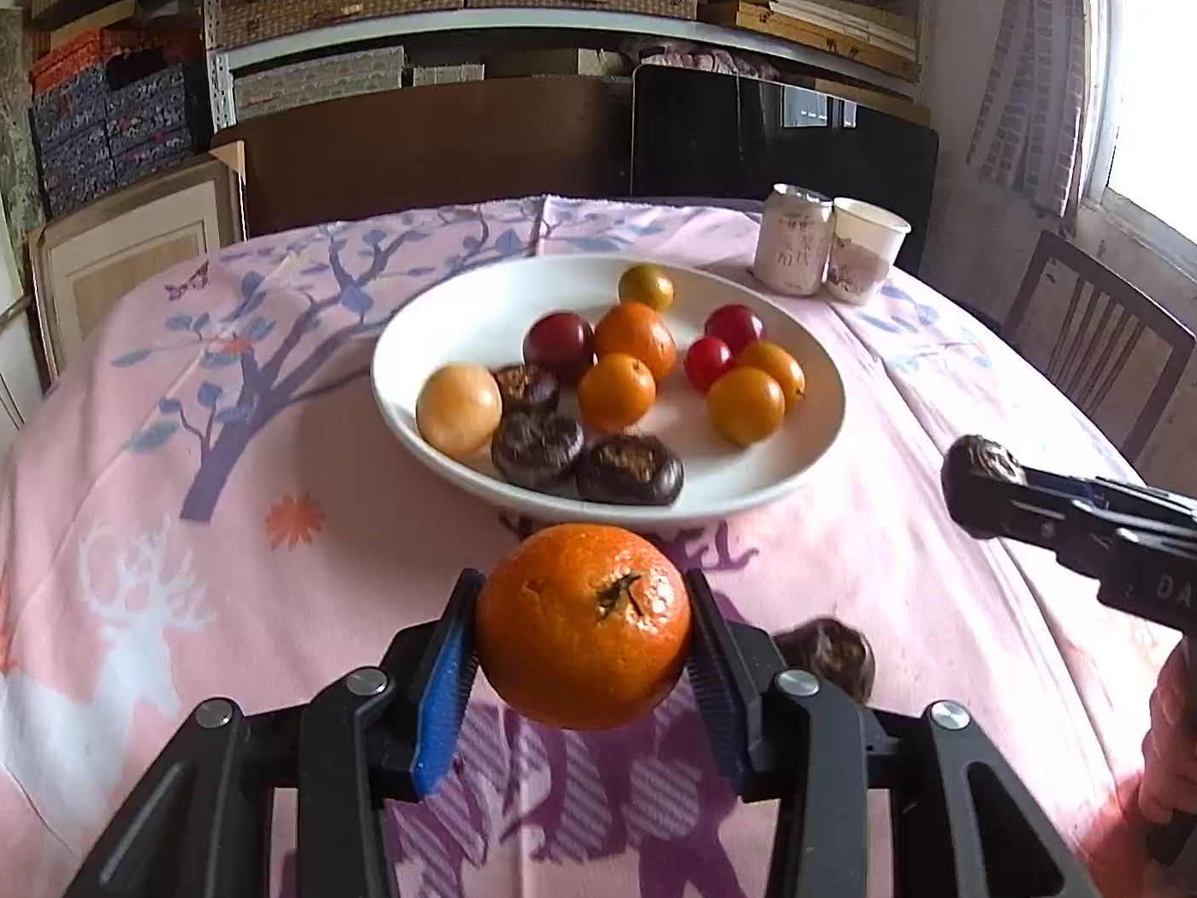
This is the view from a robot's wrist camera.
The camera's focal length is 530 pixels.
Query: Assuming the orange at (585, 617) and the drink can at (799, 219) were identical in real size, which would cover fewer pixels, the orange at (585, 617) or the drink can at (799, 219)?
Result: the drink can
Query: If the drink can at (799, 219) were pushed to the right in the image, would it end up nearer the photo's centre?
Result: no
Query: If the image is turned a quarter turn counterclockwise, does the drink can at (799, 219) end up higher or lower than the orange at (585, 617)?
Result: higher
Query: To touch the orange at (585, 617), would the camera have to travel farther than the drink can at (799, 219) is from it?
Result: no
